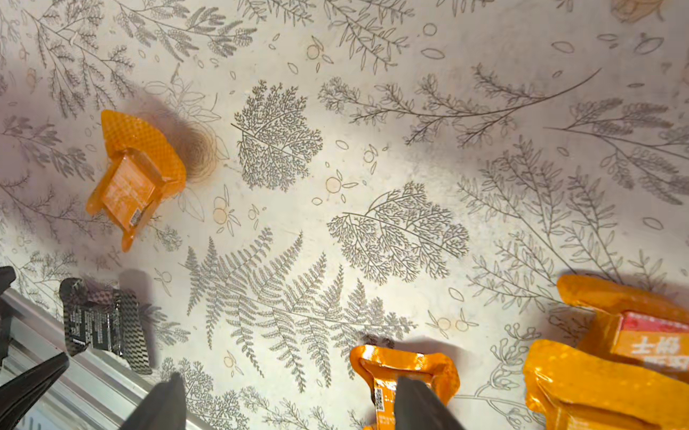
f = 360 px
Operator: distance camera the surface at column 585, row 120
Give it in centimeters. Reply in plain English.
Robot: Seen from the camera, the surface at column 585, row 120 lies at a depth of 18.8 cm.
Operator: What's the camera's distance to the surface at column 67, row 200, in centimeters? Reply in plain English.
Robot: The distance between the lens and the surface at column 67, row 200 is 26.1 cm.
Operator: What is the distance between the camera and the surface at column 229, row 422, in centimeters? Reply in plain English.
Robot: From the lens, the surface at column 229, row 422 is about 26.4 cm away.
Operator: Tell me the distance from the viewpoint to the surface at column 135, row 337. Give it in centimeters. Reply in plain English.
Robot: In this image, the depth of the surface at column 135, row 337 is roughly 25.2 cm.
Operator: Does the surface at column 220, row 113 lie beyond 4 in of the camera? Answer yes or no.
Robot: Yes.
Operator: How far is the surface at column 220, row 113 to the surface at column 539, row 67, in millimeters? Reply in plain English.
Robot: The vector from the surface at column 220, row 113 to the surface at column 539, row 67 has a length of 176 mm.
